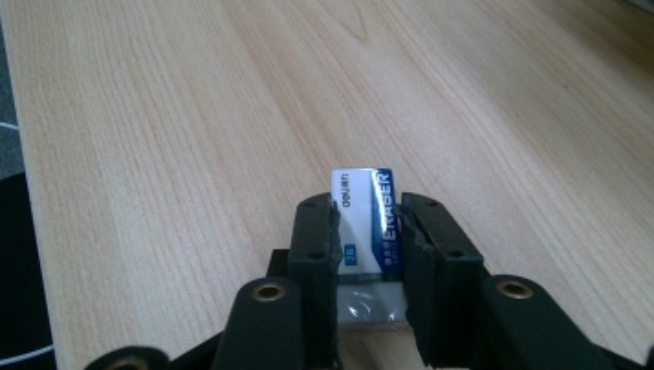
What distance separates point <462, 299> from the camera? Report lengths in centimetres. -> 6.8 centimetres
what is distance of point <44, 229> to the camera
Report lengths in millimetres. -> 117 millimetres
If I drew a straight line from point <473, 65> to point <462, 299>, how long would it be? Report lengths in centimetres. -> 10.5 centimetres
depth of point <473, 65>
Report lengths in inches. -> 5.7 inches
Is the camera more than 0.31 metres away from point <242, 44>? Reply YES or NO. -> NO
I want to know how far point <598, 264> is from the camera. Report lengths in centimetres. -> 10.8 centimetres
